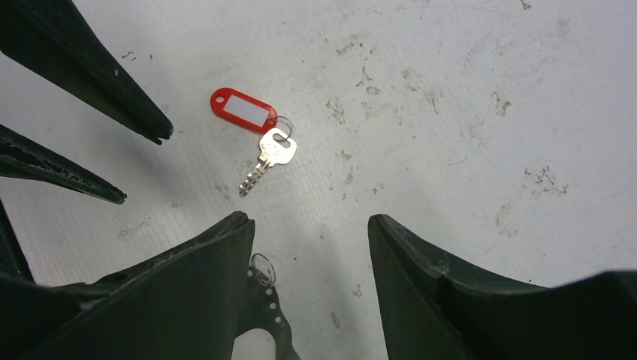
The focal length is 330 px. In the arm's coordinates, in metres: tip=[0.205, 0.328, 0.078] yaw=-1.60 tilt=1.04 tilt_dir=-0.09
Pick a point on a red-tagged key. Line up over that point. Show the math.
Red-tagged key: pixel (237, 108)
Going straight down, the gripper lands at: (299, 224)
Offset right in the image ≈ -0.045 m
Offset up in the image ≈ 0.081 m
Image right, in the arm's axes = (cos(yaw), sin(yaw)) = (cos(-1.60), sin(-1.60)) = (-0.029, -1.000)
Image up, in the arm's axes = (-sin(yaw), cos(yaw)) = (1.000, -0.029)
Move = offset right × image right + offset up × image up = -0.045 × (-0.029, -1.000) + 0.081 × (1.000, -0.029) = (0.082, 0.043) m
Target = tip + move = (0.205, 0.328) + (0.082, 0.043) = (0.287, 0.371) m
Distance to move = √(0.082² + 0.043²) = 0.093 m
Lined up already (within 0.02 m)? 0.093 ≥ 0.02, so no
